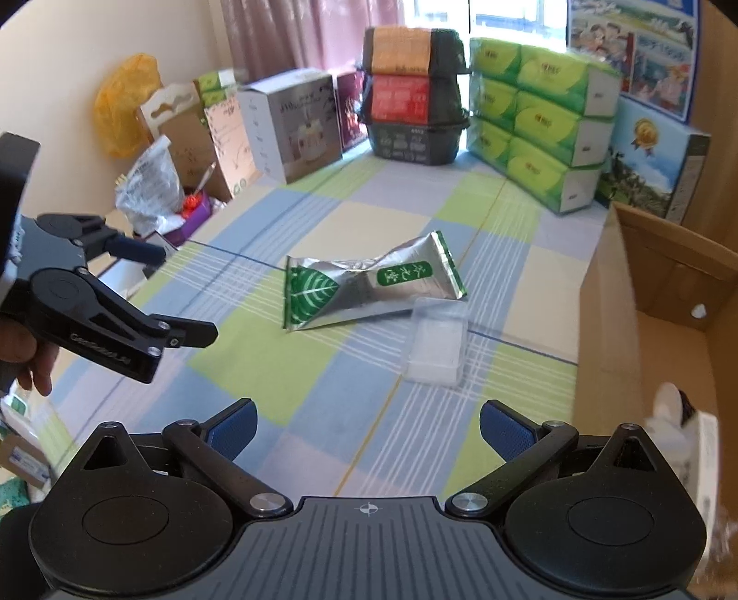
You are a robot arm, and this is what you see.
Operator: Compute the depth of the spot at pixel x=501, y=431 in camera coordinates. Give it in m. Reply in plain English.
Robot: Seen from the camera, the spot at pixel x=501, y=431 lies at a depth of 0.110m.
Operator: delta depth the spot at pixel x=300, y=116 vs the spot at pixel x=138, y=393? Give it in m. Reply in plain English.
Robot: The spot at pixel x=300, y=116 is more remote from the camera than the spot at pixel x=138, y=393 by 0.184m.
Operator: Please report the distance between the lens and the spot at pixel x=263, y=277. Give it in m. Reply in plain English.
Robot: Seen from the camera, the spot at pixel x=263, y=277 lies at a depth of 0.429m.
